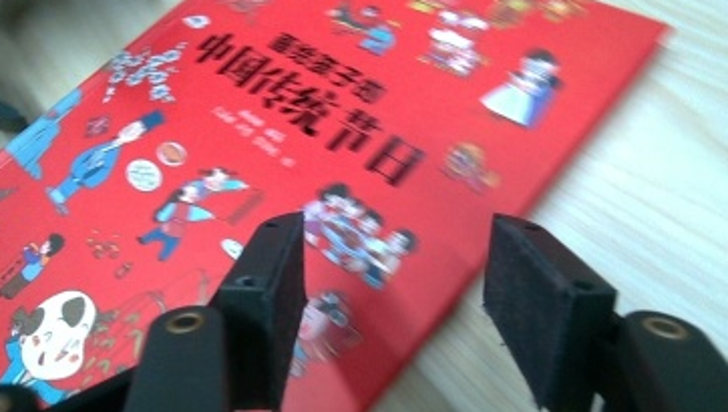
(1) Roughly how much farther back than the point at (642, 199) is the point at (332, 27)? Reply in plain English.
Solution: About 42 mm further away.
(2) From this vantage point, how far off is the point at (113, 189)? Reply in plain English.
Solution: That's 152 mm.
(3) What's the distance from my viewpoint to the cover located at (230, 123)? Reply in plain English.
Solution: About 156 mm from the camera.
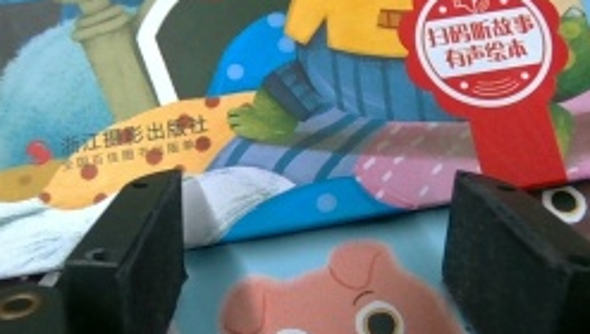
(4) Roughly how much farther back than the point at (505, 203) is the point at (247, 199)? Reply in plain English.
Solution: About 34 mm further away.
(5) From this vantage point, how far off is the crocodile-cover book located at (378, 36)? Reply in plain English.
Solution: That's 110 mm.
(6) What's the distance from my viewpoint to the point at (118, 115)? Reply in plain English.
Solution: About 103 mm from the camera.
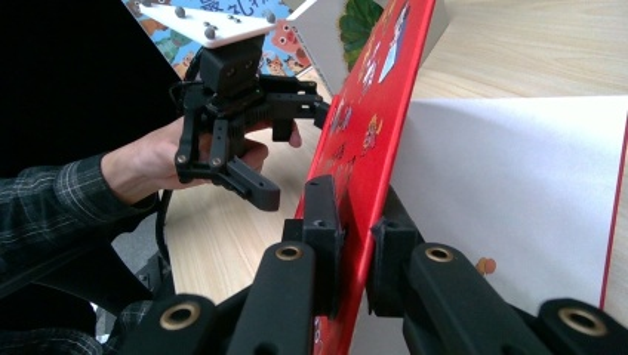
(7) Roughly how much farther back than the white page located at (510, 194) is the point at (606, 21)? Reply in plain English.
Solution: About 64 mm further away.
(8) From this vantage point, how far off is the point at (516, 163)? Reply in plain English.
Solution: That's 238 mm.
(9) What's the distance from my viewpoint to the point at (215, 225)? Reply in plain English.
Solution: About 364 mm from the camera.
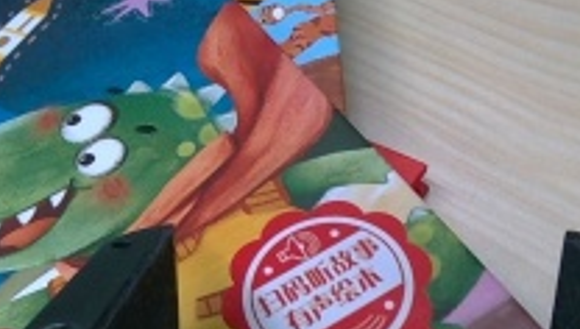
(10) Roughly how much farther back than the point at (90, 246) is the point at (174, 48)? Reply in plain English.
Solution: About 53 mm further away.
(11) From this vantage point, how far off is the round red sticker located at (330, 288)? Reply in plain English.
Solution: That's 92 mm.
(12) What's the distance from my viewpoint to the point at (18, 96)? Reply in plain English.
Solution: About 156 mm from the camera.
